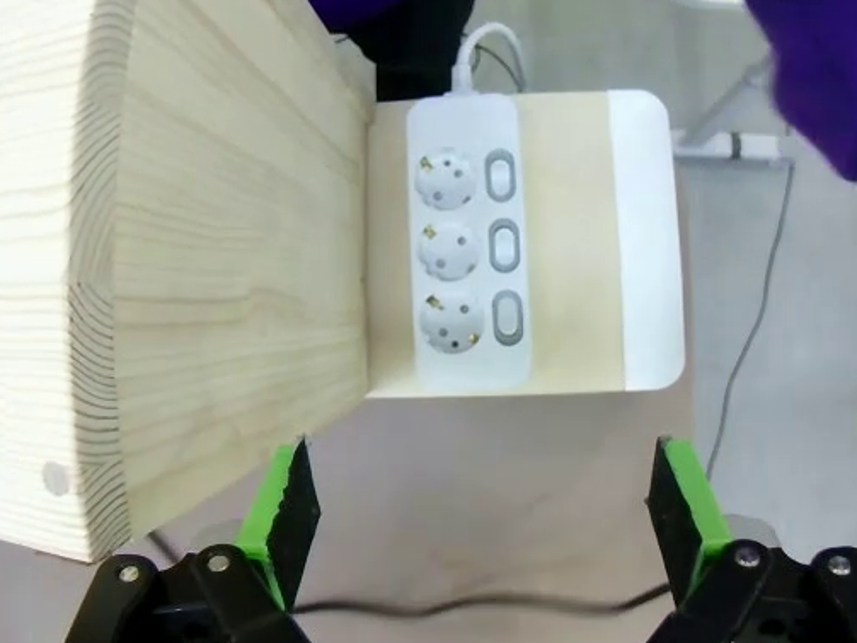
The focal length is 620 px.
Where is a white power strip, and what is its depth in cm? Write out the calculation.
Location: (465, 183)
Endpoints: (461, 96), (475, 391)
Apparent span = √((475 - 461)² + (391 - 96)²) = 295 px
True span ≈ 17.7 cm
Depth = focal length × true span / apparent span = 620 × 17.7 / 295 = 37.2 cm
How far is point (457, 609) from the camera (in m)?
0.44
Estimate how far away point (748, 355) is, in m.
1.31
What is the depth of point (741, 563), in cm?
8.8
